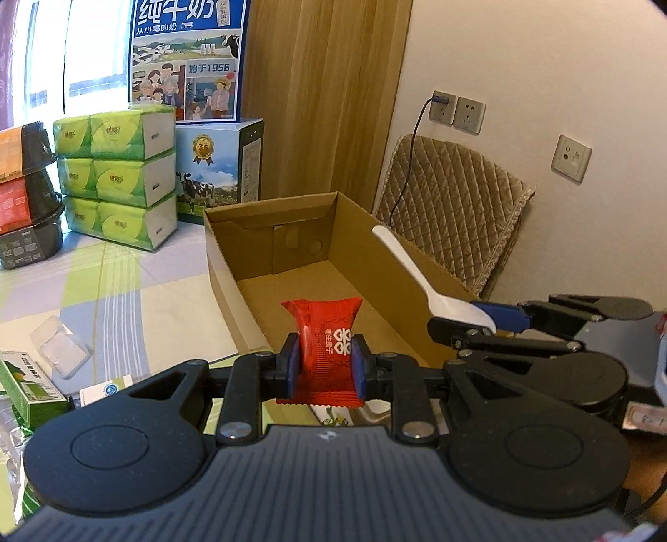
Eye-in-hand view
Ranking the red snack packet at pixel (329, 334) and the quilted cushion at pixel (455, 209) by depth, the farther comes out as the quilted cushion.
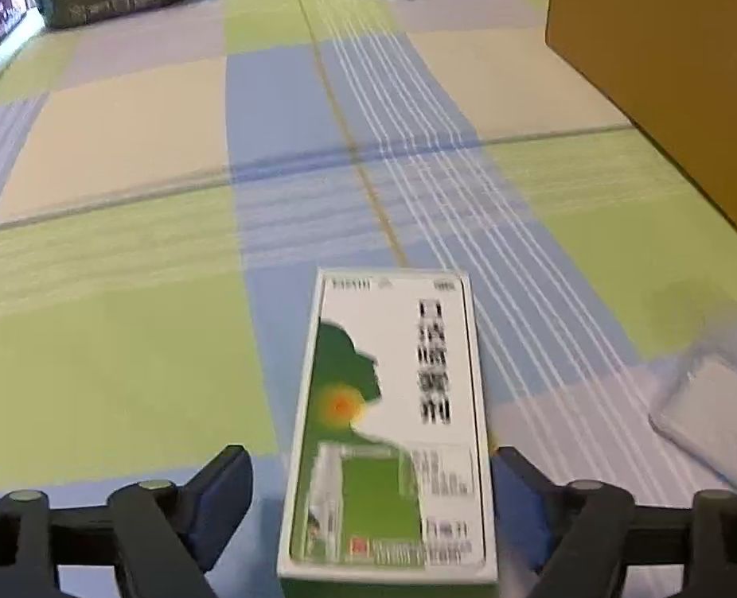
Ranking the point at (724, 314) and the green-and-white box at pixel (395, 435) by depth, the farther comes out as the point at (724, 314).
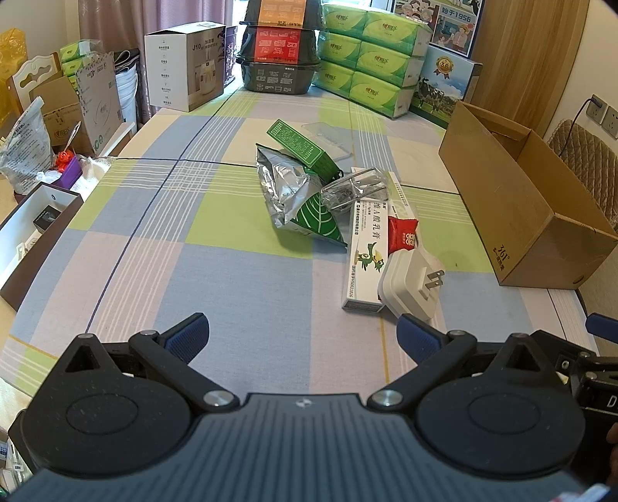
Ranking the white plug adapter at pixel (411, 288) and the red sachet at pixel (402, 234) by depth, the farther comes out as the red sachet.
